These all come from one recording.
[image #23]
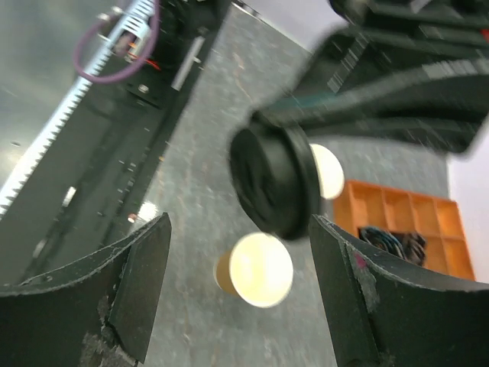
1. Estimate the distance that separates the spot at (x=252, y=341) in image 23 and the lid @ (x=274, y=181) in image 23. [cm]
~36 cm
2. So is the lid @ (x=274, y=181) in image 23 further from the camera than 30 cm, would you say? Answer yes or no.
no
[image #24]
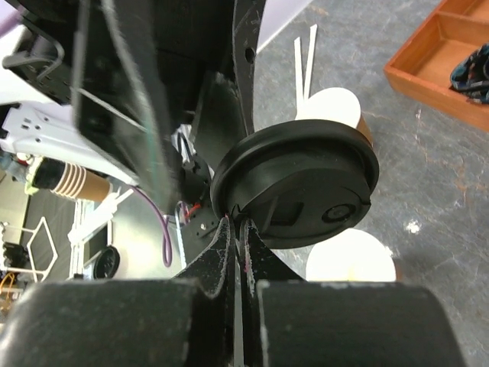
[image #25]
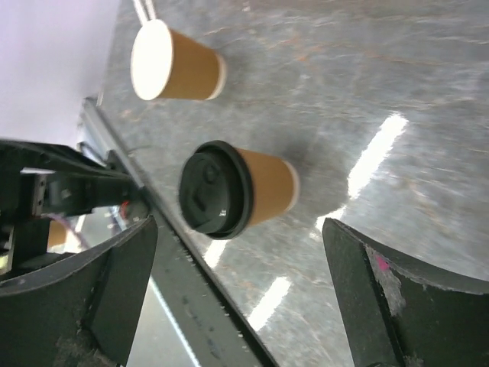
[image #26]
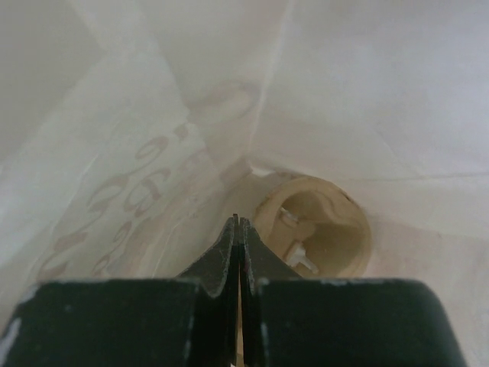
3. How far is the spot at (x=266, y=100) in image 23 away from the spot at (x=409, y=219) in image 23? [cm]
~38 cm
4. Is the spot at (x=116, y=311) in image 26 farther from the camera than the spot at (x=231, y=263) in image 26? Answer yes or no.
no
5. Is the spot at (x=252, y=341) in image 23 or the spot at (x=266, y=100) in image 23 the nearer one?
the spot at (x=252, y=341) in image 23
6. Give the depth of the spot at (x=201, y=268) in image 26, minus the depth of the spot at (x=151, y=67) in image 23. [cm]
-40 cm
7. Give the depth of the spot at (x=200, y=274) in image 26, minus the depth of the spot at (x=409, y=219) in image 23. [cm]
-54 cm
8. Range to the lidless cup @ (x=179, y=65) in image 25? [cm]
~33 cm
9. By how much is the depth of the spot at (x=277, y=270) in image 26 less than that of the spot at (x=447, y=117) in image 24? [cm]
29 cm
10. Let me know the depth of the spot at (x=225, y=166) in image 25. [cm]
~25 cm
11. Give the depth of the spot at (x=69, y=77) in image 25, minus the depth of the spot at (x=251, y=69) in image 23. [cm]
10 cm
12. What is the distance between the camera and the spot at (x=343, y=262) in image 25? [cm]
~12 cm
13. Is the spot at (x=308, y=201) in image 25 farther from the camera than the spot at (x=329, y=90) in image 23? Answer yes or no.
yes
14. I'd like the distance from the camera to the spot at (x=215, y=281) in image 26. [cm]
~7 cm
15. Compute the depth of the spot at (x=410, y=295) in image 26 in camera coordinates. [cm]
~3 cm
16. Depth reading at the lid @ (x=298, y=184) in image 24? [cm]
~13 cm
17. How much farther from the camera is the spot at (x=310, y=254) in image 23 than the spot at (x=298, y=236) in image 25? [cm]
20 cm
